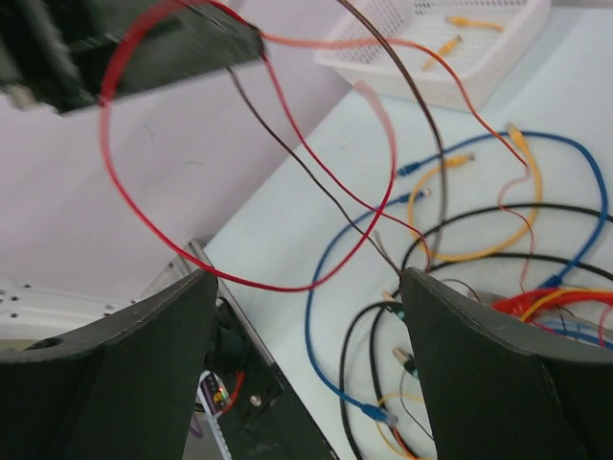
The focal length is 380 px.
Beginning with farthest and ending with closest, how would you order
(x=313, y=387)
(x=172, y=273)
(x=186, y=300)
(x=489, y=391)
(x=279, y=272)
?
(x=172, y=273) > (x=279, y=272) > (x=313, y=387) > (x=186, y=300) > (x=489, y=391)

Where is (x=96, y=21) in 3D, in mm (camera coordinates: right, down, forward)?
(-94, -92, 162)

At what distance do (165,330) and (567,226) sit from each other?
18.02 inches

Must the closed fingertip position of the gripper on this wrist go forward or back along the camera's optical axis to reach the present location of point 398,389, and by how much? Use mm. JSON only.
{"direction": "forward", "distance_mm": 274}

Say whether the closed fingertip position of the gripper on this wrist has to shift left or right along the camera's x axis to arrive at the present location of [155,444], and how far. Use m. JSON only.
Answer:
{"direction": "left", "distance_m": 0.038}

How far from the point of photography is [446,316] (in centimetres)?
10.0

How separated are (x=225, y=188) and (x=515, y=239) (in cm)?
54.6

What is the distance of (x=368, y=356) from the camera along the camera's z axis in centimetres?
46.3

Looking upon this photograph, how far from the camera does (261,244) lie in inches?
26.53

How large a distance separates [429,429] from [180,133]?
1.974 ft

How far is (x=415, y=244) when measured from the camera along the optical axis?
0.499 metres

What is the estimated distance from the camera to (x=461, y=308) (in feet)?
0.323

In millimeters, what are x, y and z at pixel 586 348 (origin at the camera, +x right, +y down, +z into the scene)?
(53, 22, 71)

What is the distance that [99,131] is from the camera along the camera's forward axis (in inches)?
23.90

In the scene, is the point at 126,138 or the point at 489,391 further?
the point at 126,138

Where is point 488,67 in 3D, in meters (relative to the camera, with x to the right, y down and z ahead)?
(0.232, -0.215, 0.484)

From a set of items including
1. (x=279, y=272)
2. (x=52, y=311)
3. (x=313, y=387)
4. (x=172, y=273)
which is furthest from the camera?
(x=172, y=273)

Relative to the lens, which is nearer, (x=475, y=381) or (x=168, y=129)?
(x=475, y=381)

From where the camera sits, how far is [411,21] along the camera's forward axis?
763mm

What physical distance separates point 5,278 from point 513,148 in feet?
2.076

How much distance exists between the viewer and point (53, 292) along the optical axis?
41.5 cm

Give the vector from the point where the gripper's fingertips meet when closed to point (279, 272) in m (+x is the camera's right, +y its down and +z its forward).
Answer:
(-0.051, 0.049, 0.467)

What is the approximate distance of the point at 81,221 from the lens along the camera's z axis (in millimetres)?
658

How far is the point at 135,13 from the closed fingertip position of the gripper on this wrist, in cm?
13.4

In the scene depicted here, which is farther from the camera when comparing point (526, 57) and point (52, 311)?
point (526, 57)

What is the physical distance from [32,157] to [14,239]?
0.474ft

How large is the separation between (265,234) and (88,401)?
0.618 metres
